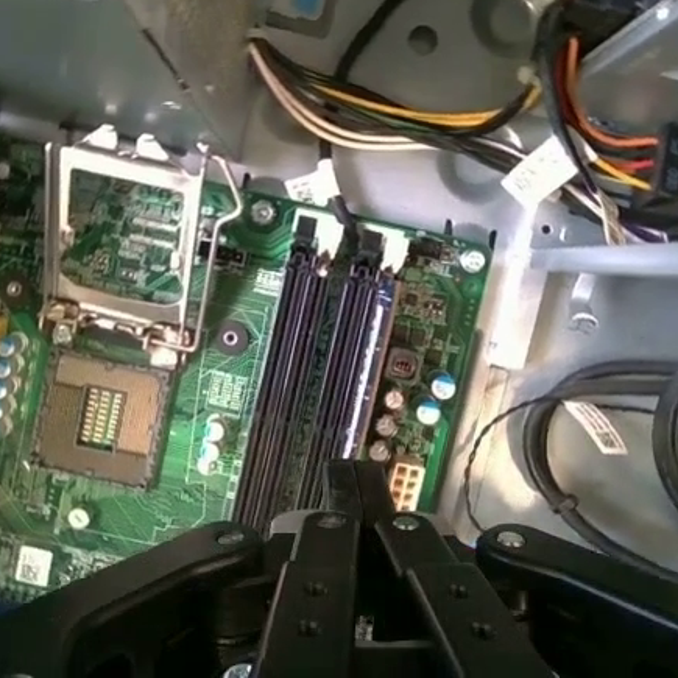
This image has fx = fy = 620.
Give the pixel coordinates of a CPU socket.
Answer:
x=98, y=421
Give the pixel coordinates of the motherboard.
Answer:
x=201, y=444
